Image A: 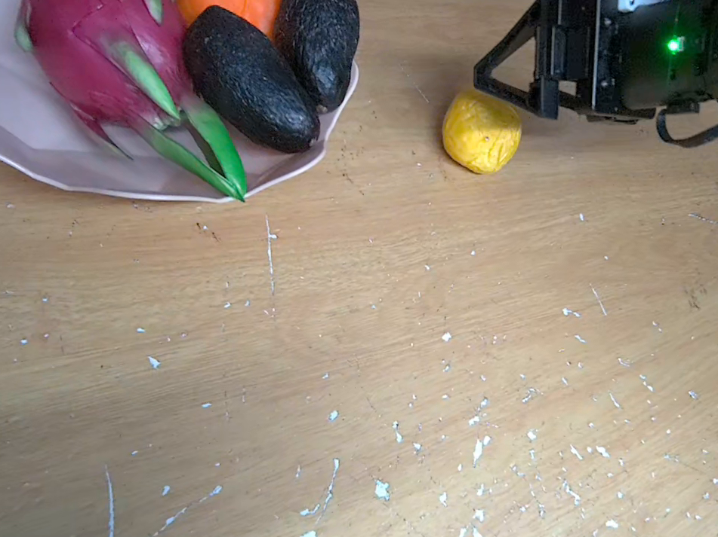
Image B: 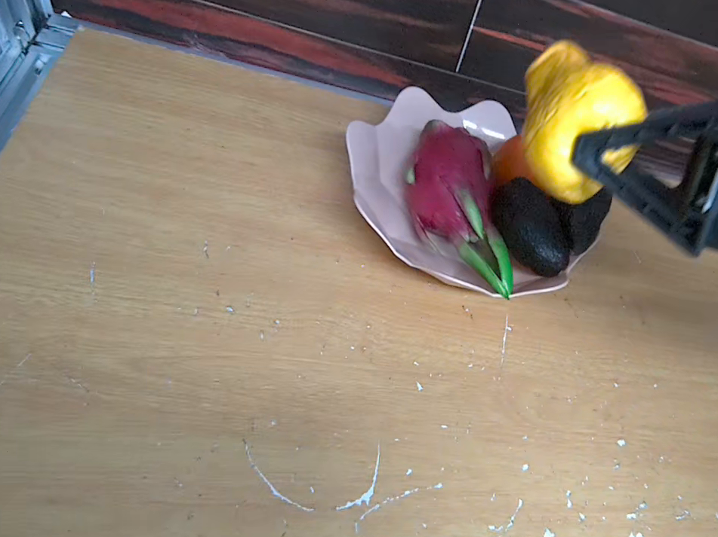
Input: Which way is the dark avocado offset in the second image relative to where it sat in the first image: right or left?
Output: right
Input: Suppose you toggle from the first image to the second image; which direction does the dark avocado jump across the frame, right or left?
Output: right
